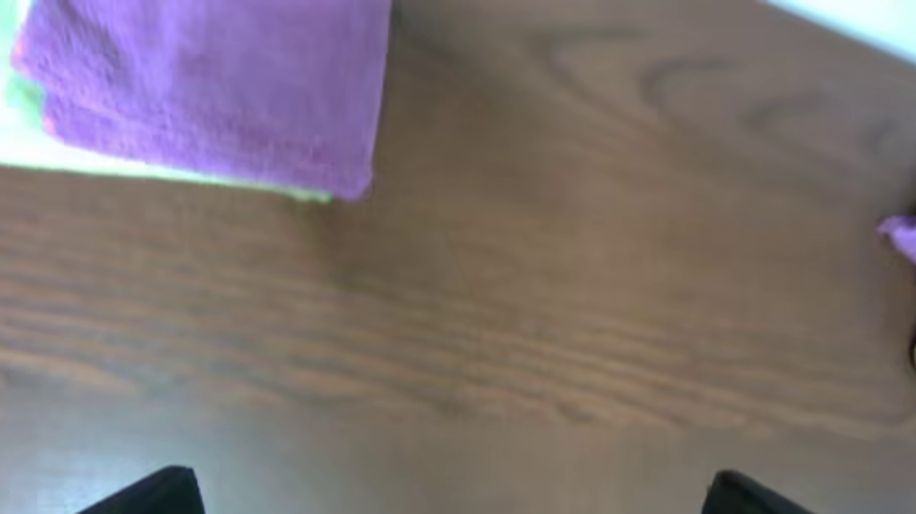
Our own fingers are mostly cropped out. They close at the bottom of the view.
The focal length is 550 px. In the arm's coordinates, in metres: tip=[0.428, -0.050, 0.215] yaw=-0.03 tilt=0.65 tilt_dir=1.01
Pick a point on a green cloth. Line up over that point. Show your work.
Green cloth: at (16, 142)
Going straight down, the gripper lands at: (300, 399)
Offset right in the picture: about -0.129 m
Offset up in the picture: about 0.116 m
Picture right, in the arm's axes = (cos(yaw), sin(yaw)) = (cos(-0.03), sin(-0.03)) = (1.000, -0.030)
Picture up, in the arm's axes = (-sin(yaw), cos(yaw)) = (0.030, 1.000)
Move = offset right * picture right + offset up * picture up = -0.129 * (1.000, -0.030) + 0.116 * (0.030, 1.000) = (-0.126, 0.120) m
Goal = tip + move = (0.428, -0.050) + (-0.126, 0.120) = (0.302, 0.070) m
Length of the move = sqrt((-0.126)^2 + 0.120^2) = 0.174 m
Lined up before moving (within 0.02 m)? 0.174 >= 0.02, so no
